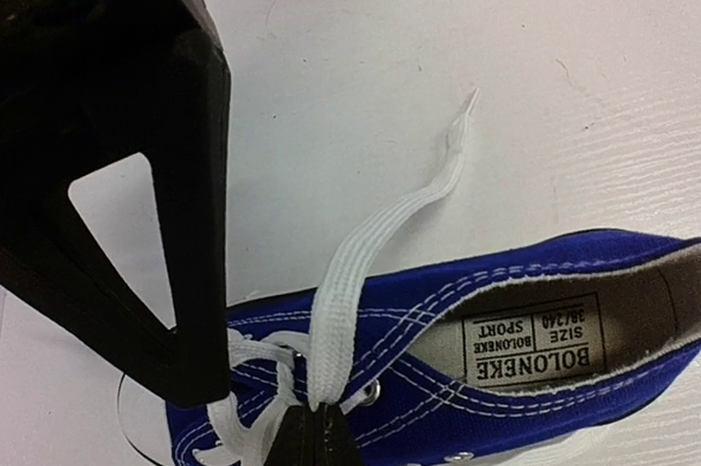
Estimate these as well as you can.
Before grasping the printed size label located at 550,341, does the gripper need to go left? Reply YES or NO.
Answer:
NO
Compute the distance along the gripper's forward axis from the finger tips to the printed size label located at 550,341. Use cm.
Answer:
approximately 2.6 cm
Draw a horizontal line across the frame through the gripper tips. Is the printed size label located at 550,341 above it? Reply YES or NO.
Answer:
YES
